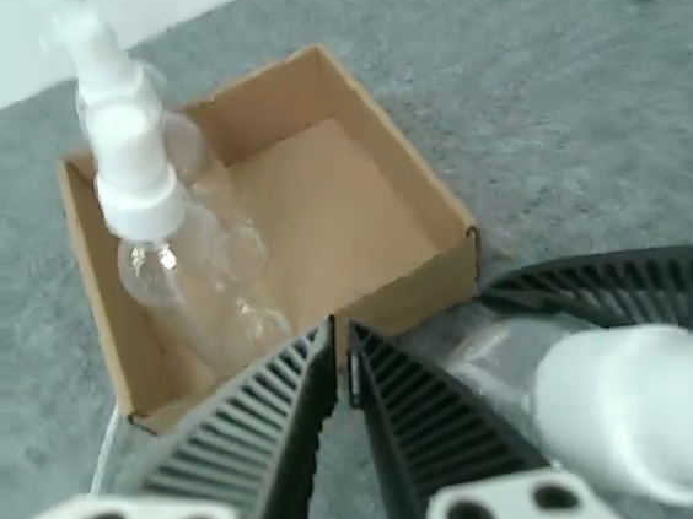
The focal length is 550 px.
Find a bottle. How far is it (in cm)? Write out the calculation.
Pixel: (178, 265)
Opposite edges: (118, 270), (207, 208)
Span in the image = sqrt((207 - 118)^2 + (270 - 208)^2) = 108 px
Actual span ≈ 3.6 cm
Depth = focal length * actual span / span in the image = 550 * 3.6 / 108 = 18.3 cm
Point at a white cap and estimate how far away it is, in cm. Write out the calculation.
Pixel: (140, 192)
Opposite edges: (96, 184), (165, 160)
Span in the image = sqrt((165 - 96)^2 + (184 - 160)^2) = 73 px
Actual span ≈ 2.0 cm
Depth = focal length * actual span / span in the image = 550 * 2.0 / 73 = 15.1 cm
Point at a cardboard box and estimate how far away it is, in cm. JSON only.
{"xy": [372, 241], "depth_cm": 27.1}
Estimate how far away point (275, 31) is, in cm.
35.4
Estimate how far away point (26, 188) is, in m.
0.327
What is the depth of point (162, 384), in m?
0.237
